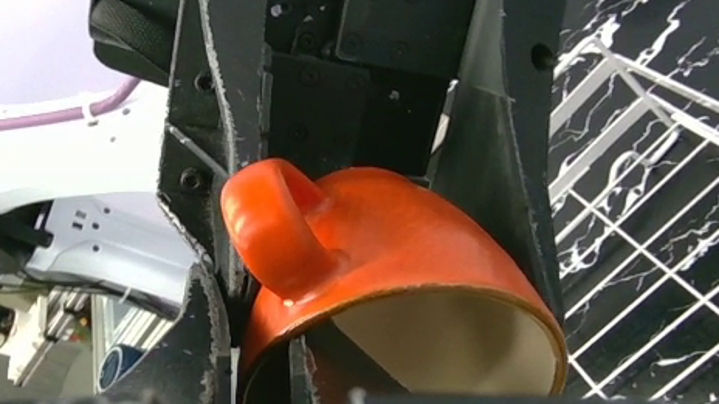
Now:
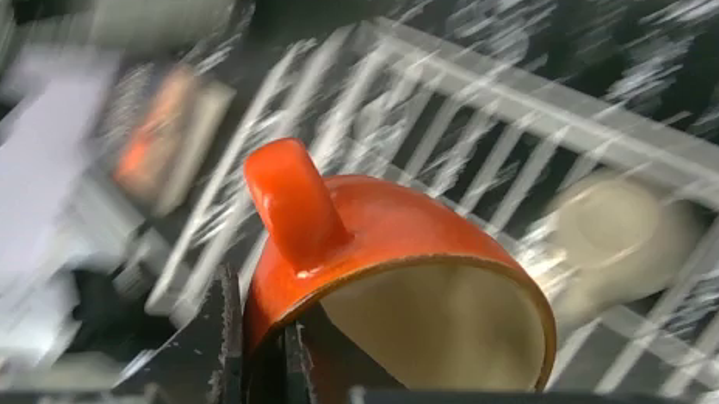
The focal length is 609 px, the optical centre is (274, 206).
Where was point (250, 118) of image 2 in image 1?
hidden
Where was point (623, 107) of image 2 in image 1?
out of view
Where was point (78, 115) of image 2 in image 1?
hidden
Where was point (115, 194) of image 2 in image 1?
hidden
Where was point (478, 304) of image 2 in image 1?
moved
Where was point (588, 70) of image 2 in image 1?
out of view
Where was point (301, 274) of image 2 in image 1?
moved
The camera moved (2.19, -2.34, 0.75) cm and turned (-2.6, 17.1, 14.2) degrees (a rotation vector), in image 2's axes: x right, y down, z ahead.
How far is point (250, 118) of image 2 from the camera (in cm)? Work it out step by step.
In image 1: hidden, so can't triangulate
Depth ≈ 63.5 cm
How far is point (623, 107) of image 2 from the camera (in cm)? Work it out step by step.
In image 1: out of view, so can't triangulate
Depth ≈ 39.9 cm
